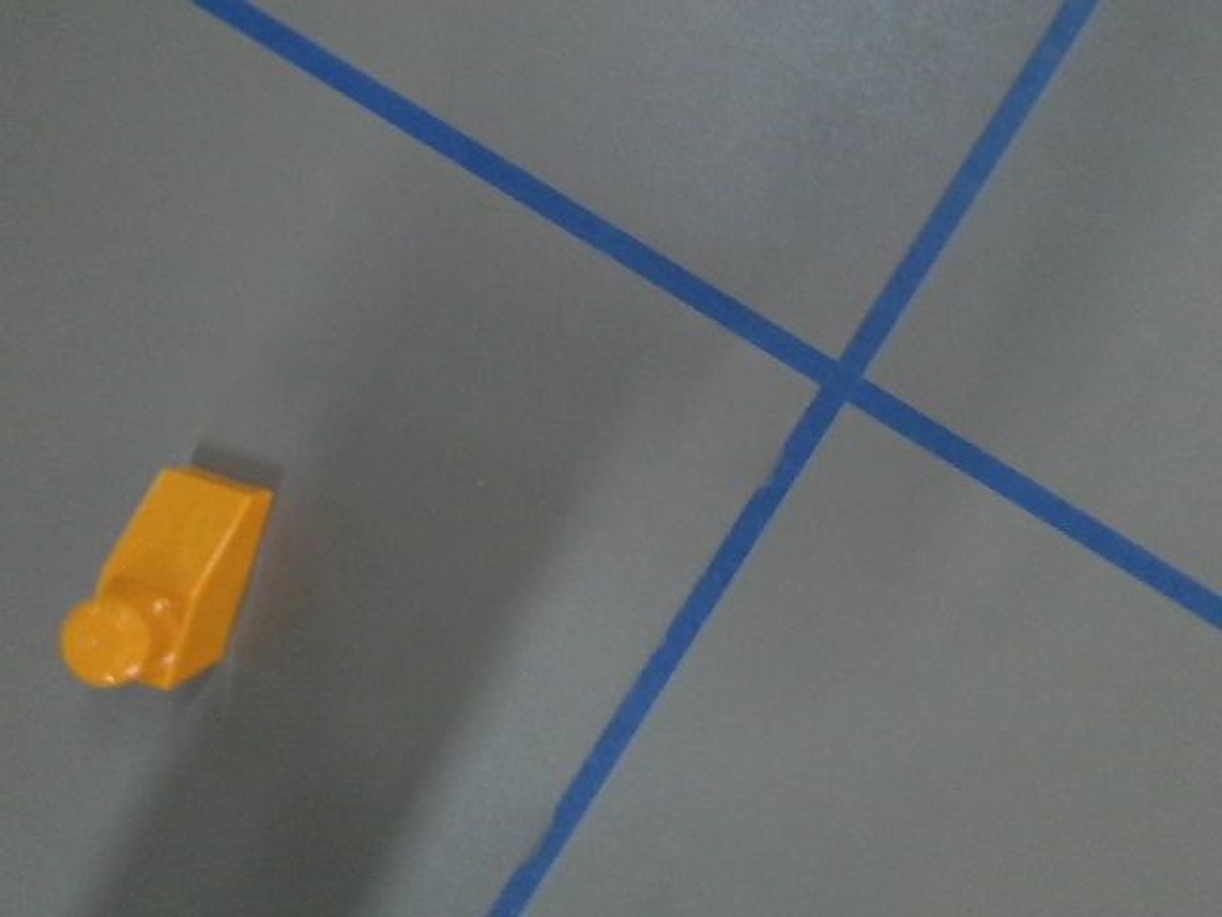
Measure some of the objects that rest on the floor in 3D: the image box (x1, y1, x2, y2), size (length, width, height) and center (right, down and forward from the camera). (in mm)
1. orange plastic bottle: [61, 468, 273, 688], [63, 35, 56], [-141, 36, 286] mm

